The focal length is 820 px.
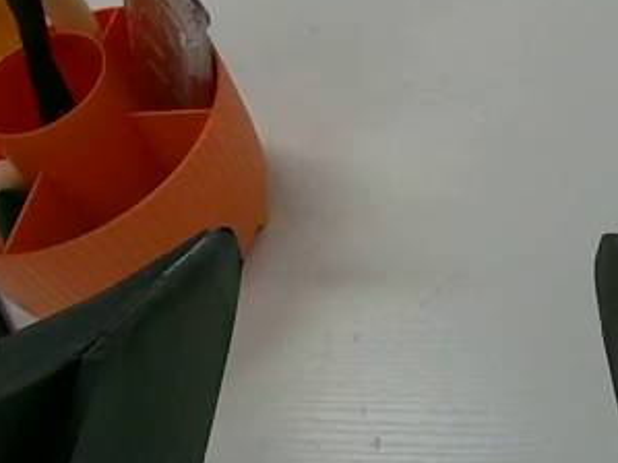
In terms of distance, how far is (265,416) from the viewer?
0.378 meters

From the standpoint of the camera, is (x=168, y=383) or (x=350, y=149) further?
(x=350, y=149)

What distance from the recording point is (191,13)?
31.8 centimetres

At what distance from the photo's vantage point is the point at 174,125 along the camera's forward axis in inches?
14.45

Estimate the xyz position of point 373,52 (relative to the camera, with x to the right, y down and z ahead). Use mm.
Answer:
(39, -108, 485)

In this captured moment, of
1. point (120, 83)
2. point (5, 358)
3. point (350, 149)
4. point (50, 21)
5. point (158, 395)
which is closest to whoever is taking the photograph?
point (5, 358)

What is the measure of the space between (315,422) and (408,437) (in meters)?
0.042

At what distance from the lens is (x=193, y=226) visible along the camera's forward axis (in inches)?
14.40

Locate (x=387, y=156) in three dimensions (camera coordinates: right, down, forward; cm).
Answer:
(4.3, -4.1, 43.9)

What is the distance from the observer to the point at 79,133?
0.353 m

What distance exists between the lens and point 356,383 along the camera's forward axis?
0.374m

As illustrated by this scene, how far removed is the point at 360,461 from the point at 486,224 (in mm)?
127

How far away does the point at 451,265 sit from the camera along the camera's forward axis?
0.392 meters

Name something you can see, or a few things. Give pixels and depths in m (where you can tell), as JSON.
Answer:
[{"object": "brush", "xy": [23, 15], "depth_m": 0.358}, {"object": "holder", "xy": [153, 180]}]

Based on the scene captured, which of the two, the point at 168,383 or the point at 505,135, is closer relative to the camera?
the point at 168,383

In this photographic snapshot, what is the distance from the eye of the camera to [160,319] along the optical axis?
115mm

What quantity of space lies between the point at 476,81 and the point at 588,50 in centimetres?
6.6

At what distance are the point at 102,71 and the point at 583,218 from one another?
23.1cm
